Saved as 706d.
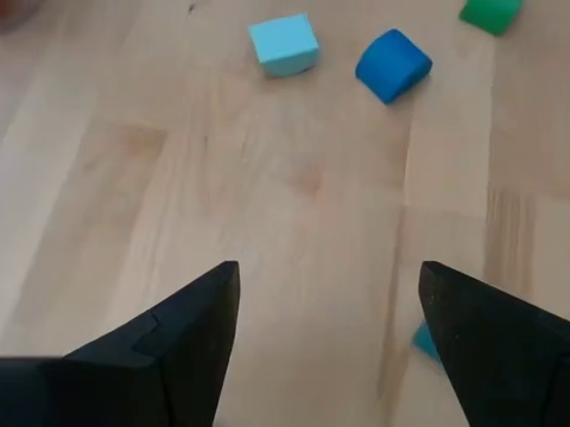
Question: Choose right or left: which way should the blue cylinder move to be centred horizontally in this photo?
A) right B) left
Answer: B

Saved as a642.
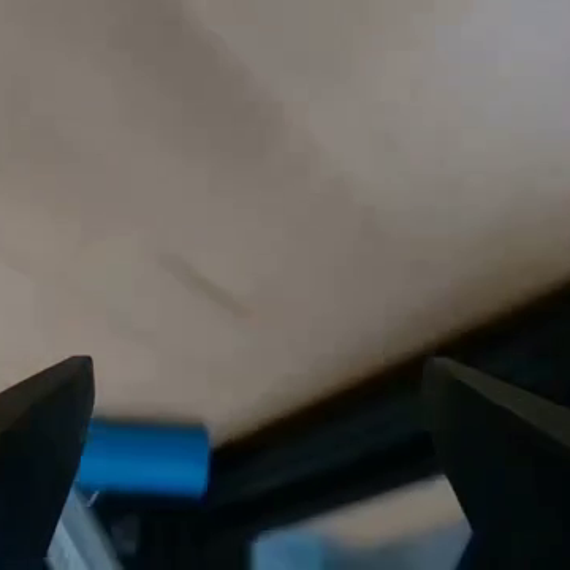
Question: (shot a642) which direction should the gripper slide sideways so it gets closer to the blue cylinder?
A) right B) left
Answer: B

